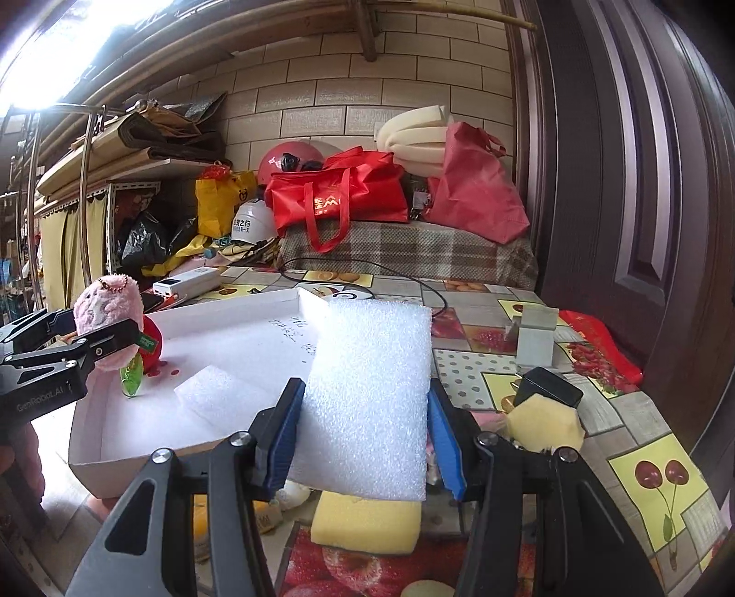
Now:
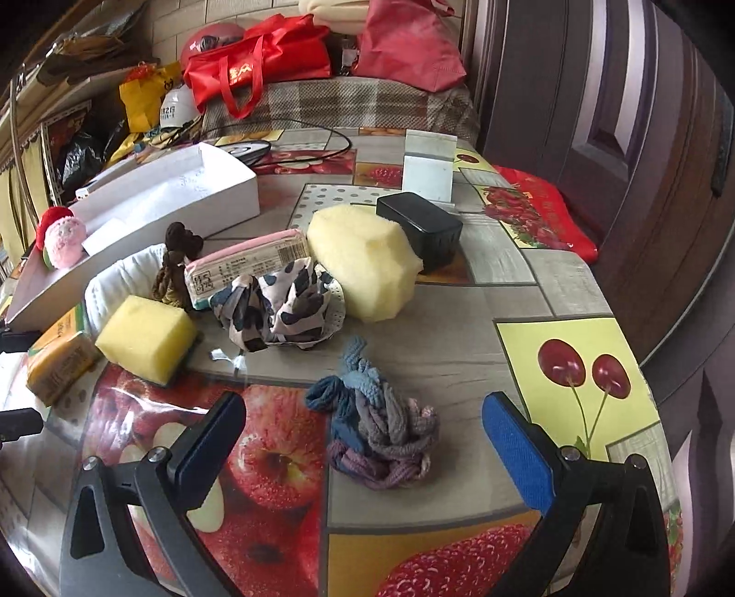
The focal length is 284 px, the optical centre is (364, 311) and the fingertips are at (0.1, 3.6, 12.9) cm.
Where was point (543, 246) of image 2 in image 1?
[621, 393]
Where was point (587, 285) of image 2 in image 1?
[653, 415]
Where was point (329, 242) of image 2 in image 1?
[535, 426]
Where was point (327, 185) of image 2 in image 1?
[452, 351]
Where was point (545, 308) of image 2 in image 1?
[632, 441]
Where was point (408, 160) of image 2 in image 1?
[521, 331]
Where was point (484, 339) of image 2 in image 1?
[604, 473]
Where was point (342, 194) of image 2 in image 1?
[468, 361]
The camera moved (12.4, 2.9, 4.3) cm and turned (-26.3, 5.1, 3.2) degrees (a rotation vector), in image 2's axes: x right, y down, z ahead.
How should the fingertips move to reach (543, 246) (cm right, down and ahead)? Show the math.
Same point in image 1: (621, 393)
Lens distortion: too large to triangulate
Depth: about 22.9 cm
Right of the camera: about 17.3 cm
Down from the camera: about -6.3 cm
Offset = (right, down, depth) - fingertips = (17.3, -6.3, 22.9) - (0.1, 3.6, 12.9) = (17.2, -9.9, 10.0) cm
Between the fingers? no
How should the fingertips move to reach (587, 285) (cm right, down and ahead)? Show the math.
Same point in image 1: (653, 415)
Lens distortion: too large to triangulate
Depth: about 19.3 cm
Right of the camera: about 19.8 cm
Down from the camera: about -2.3 cm
Offset = (right, down, depth) - fingertips = (19.8, -2.3, 19.3) - (0.1, 3.6, 12.9) = (19.7, -5.9, 6.4) cm
Between the fingers? no
